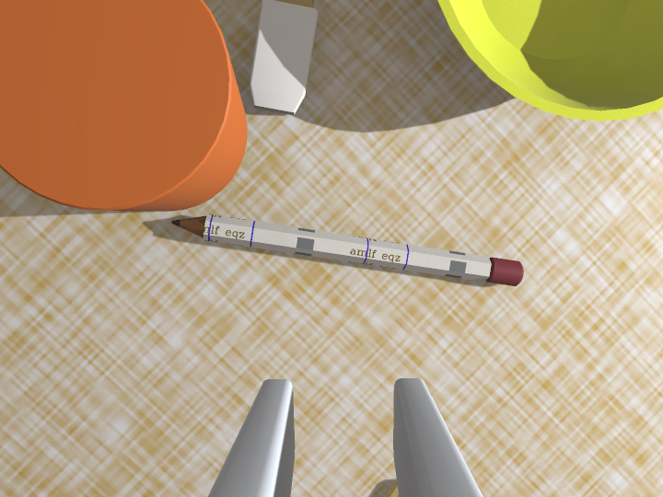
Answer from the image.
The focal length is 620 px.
fingertip-to-point x=8, y=22 displacement: left by 65 mm / up by 70 mm / forward by 25 mm
the cylinder at x=118, y=103 horizontal side vs hand: left
L/R of the plug at x=283, y=54 w.r.t. gripper: left
planar gripper move to the pencil at x=354, y=248: right by 4 mm / up by 7 mm
L/R of point x=255, y=305 w.r.t. gripper: left
